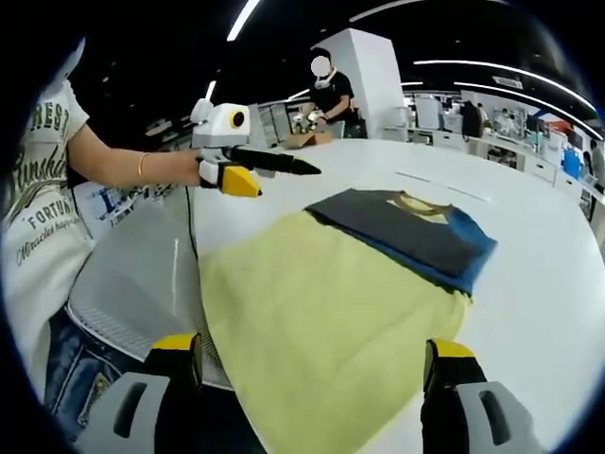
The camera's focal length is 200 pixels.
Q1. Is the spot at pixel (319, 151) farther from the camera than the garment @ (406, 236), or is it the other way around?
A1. The spot at pixel (319, 151), by depth.

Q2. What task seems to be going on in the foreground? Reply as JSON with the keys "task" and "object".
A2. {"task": "handling or folding clothing", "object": "shirt"}

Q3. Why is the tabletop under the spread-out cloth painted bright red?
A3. The tabletop isn't red; it is white.

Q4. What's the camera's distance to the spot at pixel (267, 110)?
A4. Its depth is about 472.2 cm.

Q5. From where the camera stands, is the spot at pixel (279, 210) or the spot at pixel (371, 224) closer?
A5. The spot at pixel (371, 224), it seems.

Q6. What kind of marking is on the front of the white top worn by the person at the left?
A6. Dark printed lettering

